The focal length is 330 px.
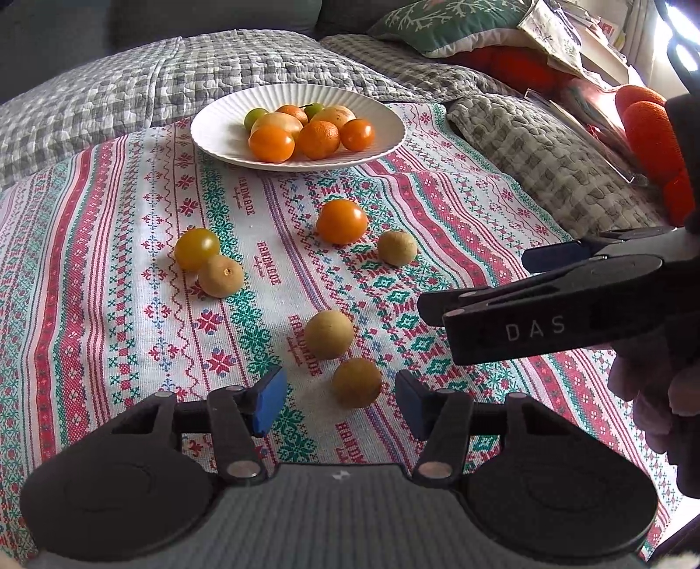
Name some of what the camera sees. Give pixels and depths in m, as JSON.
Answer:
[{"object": "tan fruit", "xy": [357, 381], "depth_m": 0.153}]

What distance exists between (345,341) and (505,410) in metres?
0.10

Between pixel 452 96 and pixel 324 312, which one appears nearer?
pixel 324 312

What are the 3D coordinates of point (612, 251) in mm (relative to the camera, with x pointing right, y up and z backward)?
(132, 23, -116)

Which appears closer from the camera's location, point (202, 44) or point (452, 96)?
point (452, 96)

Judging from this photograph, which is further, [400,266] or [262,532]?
[400,266]

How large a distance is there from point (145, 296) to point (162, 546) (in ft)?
0.59

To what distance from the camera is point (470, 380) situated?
17.8cm

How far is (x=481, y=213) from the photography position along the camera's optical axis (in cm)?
28.8

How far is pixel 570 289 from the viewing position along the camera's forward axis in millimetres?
87

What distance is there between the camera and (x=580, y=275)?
0.312 ft

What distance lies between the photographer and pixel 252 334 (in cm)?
18.4

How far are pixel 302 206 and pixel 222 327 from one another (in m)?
0.12

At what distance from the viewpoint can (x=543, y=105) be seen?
0.40 meters

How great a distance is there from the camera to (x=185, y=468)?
0.06m

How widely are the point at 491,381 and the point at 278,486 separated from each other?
0.16 metres

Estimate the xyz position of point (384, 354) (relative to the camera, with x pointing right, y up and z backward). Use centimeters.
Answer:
(2.6, -3.2, -18.9)

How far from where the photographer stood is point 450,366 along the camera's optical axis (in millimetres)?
186
